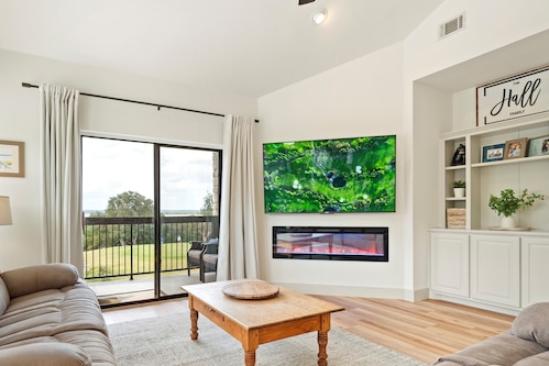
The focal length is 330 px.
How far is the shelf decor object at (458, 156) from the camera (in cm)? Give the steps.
Endpoints: (459, 143), (458, 165)
Real size ≈ 27.7 cm
Apparent size = √((459 - 458)² + (165 - 143)²) = 22 px
Distance from the camera = focal length · real size / apparent size = 330 · 27.7 / 22 = 415.5 cm
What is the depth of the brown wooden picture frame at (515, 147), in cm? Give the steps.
Endpoints: (504, 149), (527, 148)
Real size ≈ 25.2 cm
Apparent size = √((527 - 504)² + (149 - 148)²) = 23 px
Distance from the camera = focal length · real size / apparent size = 330 · 25.2 / 23 = 361.6 cm
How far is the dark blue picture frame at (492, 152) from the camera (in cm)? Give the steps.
Endpoints: (481, 152), (504, 152)
Real size ≈ 25.7 cm
Apparent size = 504 - 481 = 23 px
Distance from the camera = focal length · real size / apparent size = 330 · 25.7 / 23 = 368.7 cm
